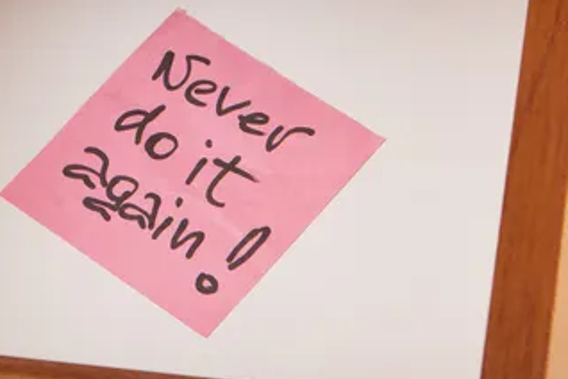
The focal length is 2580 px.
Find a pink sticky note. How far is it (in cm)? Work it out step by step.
Location: (192, 172)
Edge pixels: (24, 211), (367, 129)
Size in pixels = sqrt((367 - 24)**2 + (211 - 129)**2) = 353 px
True size ~ 9.8 cm
Distance from the camera = focal length * true size / size in pixels = 2580 * 9.8 / 353 = 71.6 cm
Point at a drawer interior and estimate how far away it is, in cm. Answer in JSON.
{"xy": [49, 15], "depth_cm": 76.1}
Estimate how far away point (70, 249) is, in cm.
71.8
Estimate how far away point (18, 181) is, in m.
0.733
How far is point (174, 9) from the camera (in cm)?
75.3
